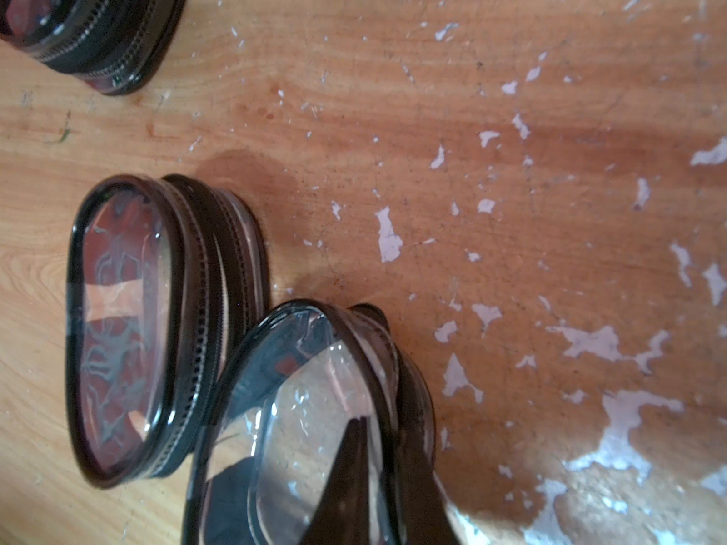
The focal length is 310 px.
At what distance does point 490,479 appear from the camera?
0.332ft

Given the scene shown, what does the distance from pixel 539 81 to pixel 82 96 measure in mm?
241

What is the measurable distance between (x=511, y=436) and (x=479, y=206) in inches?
2.87

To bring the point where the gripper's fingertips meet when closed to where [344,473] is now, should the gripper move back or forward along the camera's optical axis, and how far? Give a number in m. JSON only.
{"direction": "back", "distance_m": 0.022}

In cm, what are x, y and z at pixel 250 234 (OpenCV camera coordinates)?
(-4.7, -1.6, 13.5)

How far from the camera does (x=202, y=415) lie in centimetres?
11.8

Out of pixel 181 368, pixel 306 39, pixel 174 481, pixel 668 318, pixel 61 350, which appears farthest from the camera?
pixel 61 350

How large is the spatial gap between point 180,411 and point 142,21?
0.166 metres

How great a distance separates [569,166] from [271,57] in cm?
12.9

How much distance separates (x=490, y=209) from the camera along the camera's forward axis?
3.99 inches

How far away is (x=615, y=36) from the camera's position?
0.088 meters

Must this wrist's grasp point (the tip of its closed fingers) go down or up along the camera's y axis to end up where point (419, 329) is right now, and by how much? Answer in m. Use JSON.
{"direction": "up", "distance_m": 0.028}

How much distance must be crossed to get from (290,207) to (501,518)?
13.1 centimetres

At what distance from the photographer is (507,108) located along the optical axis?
0.327 feet

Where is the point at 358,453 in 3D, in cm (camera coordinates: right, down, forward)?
(-0.1, 4.3, 7.9)

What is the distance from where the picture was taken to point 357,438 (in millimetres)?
86

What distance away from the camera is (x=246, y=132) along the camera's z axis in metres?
0.141

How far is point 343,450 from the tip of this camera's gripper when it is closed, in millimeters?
20

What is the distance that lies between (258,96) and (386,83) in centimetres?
6.1

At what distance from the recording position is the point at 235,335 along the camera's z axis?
123 mm

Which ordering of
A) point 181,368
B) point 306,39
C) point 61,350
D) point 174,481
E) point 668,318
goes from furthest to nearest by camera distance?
point 61,350, point 174,481, point 306,39, point 181,368, point 668,318

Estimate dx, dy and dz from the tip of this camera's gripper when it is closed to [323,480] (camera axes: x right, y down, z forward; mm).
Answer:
(-21, 19, 12)

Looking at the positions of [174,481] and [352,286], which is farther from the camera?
[174,481]

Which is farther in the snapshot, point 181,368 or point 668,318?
point 181,368

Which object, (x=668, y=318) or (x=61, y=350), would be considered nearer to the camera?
(x=668, y=318)

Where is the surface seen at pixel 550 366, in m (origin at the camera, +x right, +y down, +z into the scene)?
(0.060, 0.028, 0.094)

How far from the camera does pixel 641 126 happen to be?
0.085 m
